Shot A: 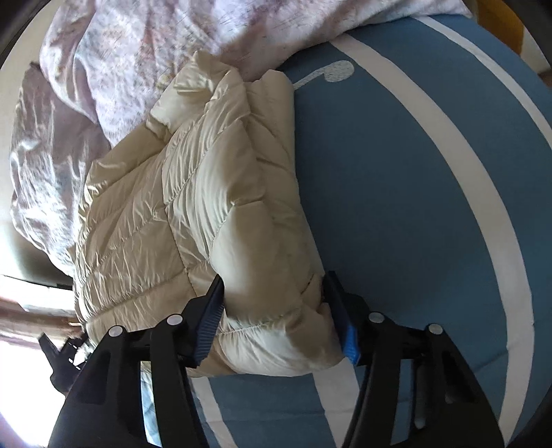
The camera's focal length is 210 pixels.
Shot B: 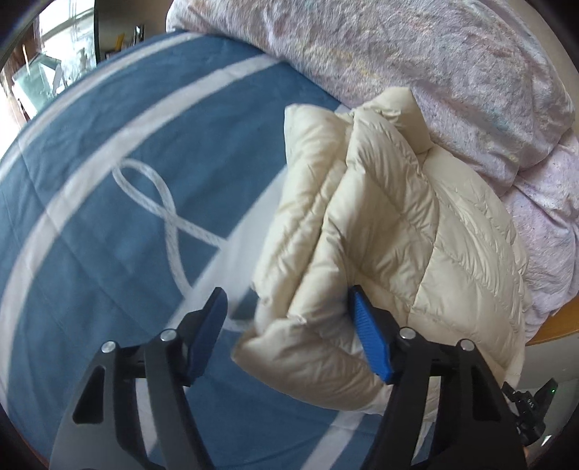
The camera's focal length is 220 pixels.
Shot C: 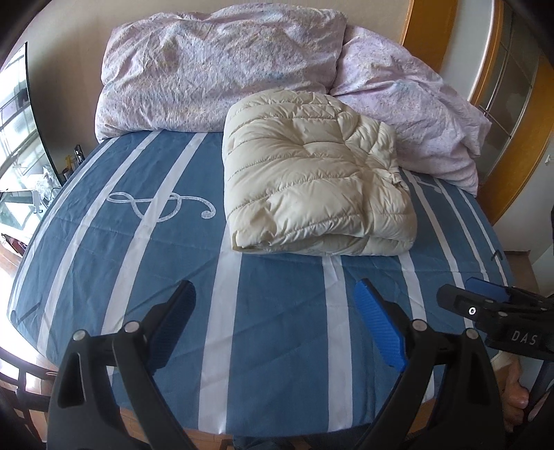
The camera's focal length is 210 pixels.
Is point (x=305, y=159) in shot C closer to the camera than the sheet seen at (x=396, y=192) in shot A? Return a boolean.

False

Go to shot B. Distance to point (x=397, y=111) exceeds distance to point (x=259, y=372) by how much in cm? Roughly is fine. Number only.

6

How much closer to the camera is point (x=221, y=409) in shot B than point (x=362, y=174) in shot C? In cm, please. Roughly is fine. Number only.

15

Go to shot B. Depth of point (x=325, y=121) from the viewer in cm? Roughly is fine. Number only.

14

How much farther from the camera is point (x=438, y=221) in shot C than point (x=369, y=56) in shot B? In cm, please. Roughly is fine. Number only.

18

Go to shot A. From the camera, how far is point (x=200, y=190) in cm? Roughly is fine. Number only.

11

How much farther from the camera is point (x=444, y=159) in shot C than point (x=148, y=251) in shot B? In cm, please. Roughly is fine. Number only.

32

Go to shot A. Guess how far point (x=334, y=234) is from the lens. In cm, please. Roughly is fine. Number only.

12

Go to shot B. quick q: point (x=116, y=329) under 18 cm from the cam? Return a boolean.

True

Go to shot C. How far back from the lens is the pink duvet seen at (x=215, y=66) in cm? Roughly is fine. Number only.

36

